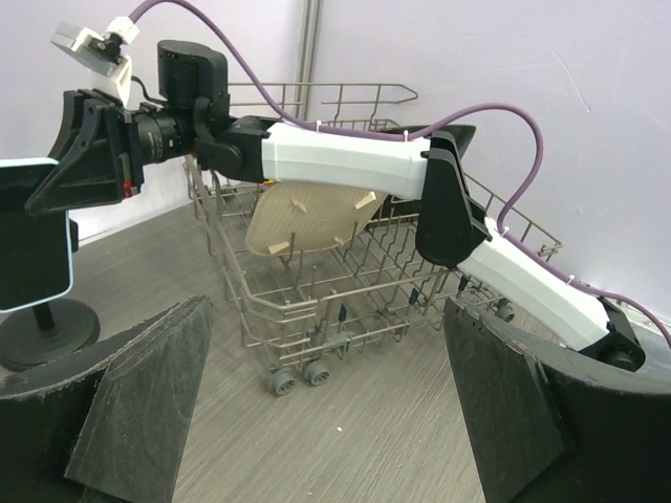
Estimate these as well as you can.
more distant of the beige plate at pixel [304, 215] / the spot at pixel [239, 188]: The spot at pixel [239, 188].
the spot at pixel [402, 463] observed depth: 45.7 centimeters.
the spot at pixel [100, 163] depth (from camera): 40.0 centimeters.
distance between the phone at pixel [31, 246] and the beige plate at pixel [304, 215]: 30.0 centimeters.
